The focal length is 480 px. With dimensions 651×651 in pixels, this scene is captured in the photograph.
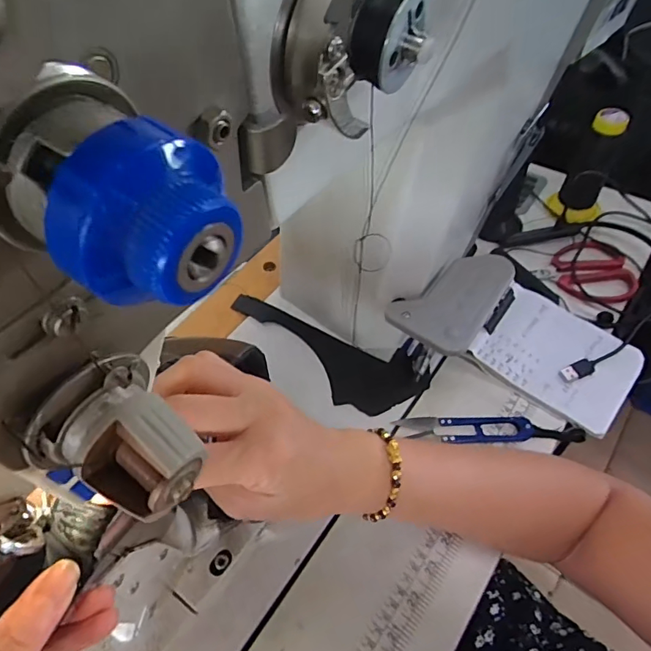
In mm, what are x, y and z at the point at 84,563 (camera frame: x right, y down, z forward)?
(-97, 96, 193)

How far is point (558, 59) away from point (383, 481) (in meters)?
0.29

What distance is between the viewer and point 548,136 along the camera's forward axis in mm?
637

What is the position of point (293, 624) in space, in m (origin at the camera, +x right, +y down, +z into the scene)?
(-0.023, 0.215, 0.346)

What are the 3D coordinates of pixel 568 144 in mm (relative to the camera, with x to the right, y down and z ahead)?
(296, -222, 588)

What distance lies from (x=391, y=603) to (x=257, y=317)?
27.7 cm

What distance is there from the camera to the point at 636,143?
24.41 inches

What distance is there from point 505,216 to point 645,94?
0.671 feet

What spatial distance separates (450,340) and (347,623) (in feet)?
0.71

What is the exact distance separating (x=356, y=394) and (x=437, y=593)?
17.0cm

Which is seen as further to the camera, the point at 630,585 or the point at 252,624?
the point at 252,624

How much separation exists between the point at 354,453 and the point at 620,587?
0.21m

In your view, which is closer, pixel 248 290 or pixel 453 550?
pixel 453 550

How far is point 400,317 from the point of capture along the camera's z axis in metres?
0.38

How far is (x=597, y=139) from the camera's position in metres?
0.49

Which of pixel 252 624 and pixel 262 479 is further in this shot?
pixel 252 624

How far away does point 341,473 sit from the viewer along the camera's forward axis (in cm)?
25.4

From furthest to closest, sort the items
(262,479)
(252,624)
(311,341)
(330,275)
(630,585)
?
1. (311,341)
2. (330,275)
3. (252,624)
4. (630,585)
5. (262,479)

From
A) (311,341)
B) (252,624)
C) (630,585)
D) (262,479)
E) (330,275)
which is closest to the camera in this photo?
(262,479)

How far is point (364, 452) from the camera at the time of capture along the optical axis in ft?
0.89

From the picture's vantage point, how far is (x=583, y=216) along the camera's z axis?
1.807 feet

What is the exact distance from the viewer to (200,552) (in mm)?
358

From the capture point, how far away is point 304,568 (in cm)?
36.3
